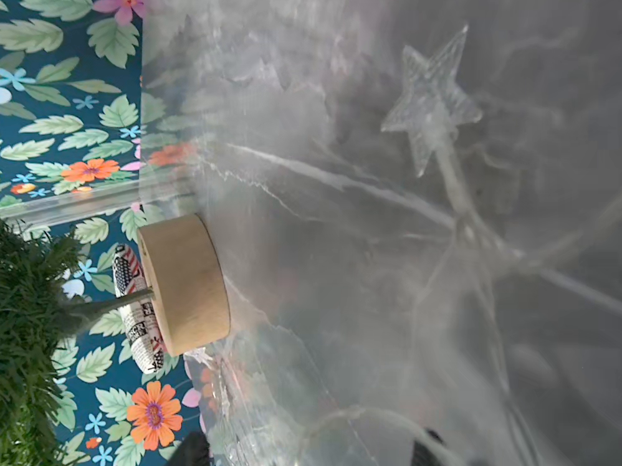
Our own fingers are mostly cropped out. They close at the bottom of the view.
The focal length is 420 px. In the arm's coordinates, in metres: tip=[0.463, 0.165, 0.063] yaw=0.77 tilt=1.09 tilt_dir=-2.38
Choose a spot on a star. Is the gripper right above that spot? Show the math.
Star: at (435, 106)
Spot straight below the gripper: (468, 369)
Gap right in the image ≈ -0.024 m
Gap up in the image ≈ 0.064 m
Image right, in the arm's axes = (cos(yaw), sin(yaw)) = (cos(0.77), sin(0.77)) = (0.718, 0.696)
Image up, in the arm's axes = (-sin(yaw), cos(yaw)) = (-0.696, 0.718)
Move = gap right × image right + gap up × image up = -0.024 × (0.718, 0.696) + 0.064 × (-0.696, 0.718) = (-0.062, 0.029) m
Goal = tip + move = (0.463, 0.165) + (-0.062, 0.029) = (0.401, 0.194) m
Length of the move = √((-0.062)² + 0.029²) = 0.068 m
Lined up (within 0.02 m)? 0.068 ≥ 0.02, so no
